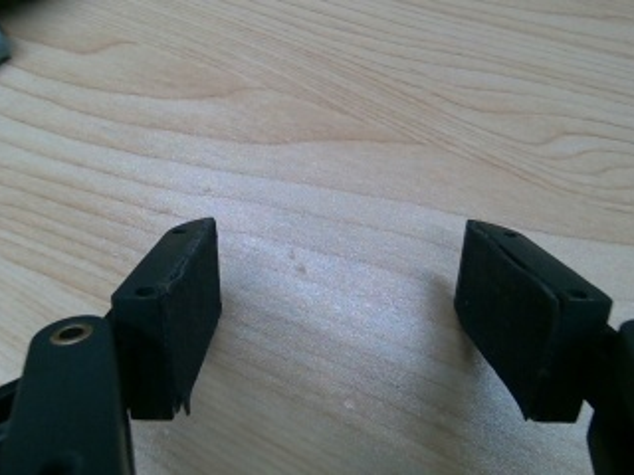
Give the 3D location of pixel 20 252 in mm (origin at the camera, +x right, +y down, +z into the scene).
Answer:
(-79, 4, 112)

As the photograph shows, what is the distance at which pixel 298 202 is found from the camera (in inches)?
4.80

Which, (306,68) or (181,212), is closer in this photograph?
(181,212)

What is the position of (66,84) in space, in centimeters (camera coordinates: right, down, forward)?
(-8.4, -5.2, 14.1)

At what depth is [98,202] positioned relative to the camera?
120 mm

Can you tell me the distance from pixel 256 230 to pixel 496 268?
63 millimetres

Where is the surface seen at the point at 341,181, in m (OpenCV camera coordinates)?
(0.007, -0.016, 0.126)

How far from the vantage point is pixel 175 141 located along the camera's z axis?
0.131 meters

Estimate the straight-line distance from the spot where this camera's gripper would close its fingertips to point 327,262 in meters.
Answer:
0.003

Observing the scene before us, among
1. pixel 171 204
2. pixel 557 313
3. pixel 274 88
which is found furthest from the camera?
pixel 274 88

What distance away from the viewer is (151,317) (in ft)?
0.211

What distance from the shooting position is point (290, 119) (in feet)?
0.449

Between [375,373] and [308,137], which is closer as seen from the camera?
[375,373]

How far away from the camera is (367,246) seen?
0.381 feet

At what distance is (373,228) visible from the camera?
0.389 feet

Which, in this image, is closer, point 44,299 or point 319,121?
point 44,299

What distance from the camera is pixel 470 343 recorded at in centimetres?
10.4

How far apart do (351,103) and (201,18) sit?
0.230ft

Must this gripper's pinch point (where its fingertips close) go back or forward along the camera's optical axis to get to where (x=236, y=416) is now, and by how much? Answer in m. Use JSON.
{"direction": "back", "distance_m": 0.018}

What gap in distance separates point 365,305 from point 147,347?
57mm

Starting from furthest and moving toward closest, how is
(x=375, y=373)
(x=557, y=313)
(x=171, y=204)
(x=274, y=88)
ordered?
1. (x=274, y=88)
2. (x=171, y=204)
3. (x=375, y=373)
4. (x=557, y=313)

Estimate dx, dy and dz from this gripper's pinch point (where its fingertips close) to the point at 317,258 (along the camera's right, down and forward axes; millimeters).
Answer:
(-5, -3, 1)

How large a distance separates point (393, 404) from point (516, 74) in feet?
0.394

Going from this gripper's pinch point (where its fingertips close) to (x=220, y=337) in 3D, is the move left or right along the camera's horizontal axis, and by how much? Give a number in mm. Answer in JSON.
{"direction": "left", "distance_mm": 29}

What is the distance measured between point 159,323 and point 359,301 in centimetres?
5.6

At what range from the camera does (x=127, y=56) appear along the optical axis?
149 millimetres
